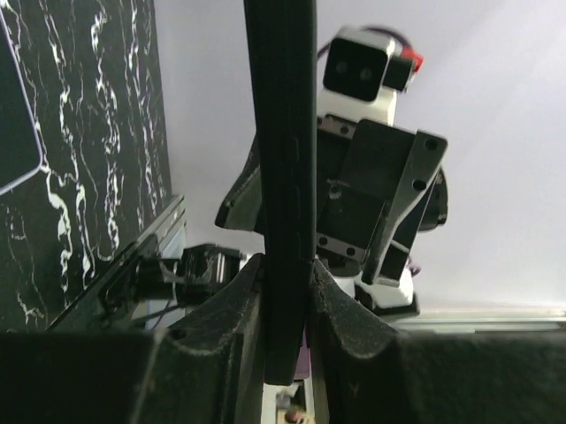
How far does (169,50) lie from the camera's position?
27.86 inches

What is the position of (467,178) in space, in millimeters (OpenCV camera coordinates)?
(385, -69, 785)

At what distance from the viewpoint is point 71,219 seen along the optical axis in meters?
0.39

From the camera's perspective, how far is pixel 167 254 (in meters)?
0.71

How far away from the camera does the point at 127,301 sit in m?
0.51

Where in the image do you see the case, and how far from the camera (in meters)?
[281, 159], 0.090 meters

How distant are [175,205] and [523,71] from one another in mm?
716

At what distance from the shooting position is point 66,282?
381mm

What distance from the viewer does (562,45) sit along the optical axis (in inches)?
27.04

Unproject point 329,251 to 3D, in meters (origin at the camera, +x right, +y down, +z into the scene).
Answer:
(0.032, 0.027, 0.260)

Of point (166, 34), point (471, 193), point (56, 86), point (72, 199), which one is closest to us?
point (56, 86)

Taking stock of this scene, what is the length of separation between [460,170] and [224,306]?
79.5 cm

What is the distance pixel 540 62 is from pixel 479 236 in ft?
1.19

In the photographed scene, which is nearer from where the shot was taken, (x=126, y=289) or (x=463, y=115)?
(x=126, y=289)

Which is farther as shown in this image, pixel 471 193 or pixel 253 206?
pixel 471 193

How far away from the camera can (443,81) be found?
71.9 centimetres

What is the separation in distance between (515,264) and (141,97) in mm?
849

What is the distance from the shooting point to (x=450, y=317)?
891 millimetres
